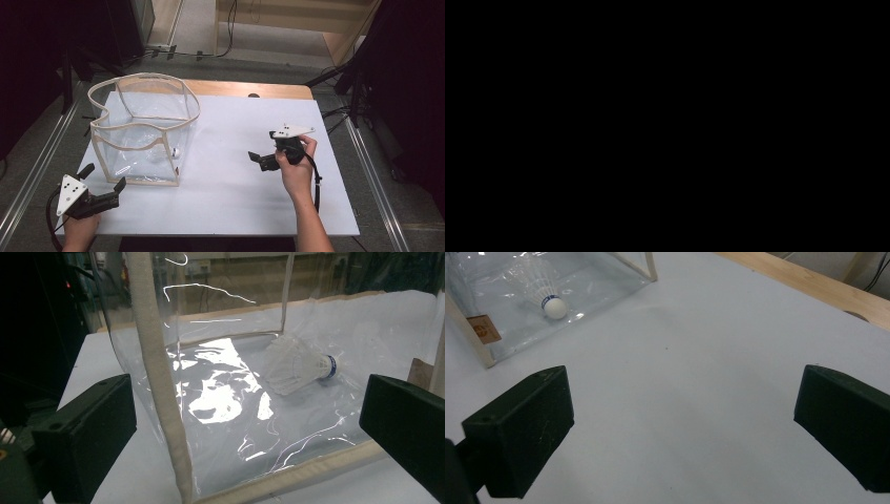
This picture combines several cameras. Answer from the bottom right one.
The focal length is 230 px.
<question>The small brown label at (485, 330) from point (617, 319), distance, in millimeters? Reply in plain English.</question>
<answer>140 mm</answer>
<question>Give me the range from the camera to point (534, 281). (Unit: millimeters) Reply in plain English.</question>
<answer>About 341 mm.</answer>
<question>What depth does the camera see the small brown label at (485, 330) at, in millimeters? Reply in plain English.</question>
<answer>I'd say 231 mm.</answer>
